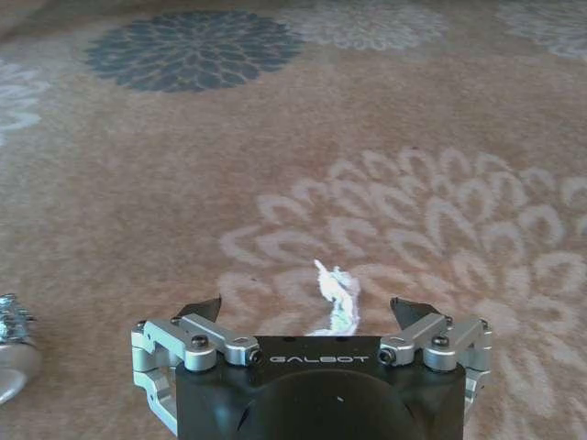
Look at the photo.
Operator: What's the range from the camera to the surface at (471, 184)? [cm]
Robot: Around 37.2 centimetres.
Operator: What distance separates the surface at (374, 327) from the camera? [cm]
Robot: The camera is 26.3 centimetres from the surface at (374, 327).
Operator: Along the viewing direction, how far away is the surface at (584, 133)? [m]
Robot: Looks like 0.439 metres.
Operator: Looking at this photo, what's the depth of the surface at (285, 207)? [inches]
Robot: I'd say 13.7 inches.
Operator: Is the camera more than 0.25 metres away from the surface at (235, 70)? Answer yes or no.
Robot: Yes.
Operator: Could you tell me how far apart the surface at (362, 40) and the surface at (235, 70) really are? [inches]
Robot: They're about 9.7 inches apart.
